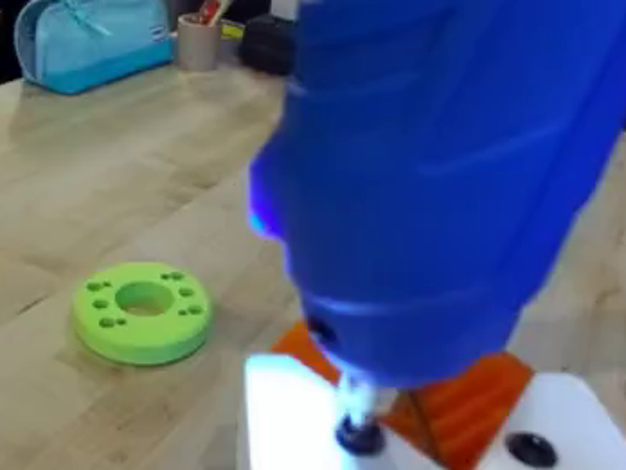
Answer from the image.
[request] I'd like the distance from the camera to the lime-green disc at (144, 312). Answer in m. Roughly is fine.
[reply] 0.43
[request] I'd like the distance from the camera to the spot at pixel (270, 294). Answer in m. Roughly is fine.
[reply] 0.48
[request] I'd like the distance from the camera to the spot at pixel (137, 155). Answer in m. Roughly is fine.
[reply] 0.63
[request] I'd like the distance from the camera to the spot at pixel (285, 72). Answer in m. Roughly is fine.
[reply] 0.92
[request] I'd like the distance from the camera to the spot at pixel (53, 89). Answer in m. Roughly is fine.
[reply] 0.73
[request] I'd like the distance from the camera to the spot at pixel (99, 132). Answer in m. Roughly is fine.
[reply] 0.67
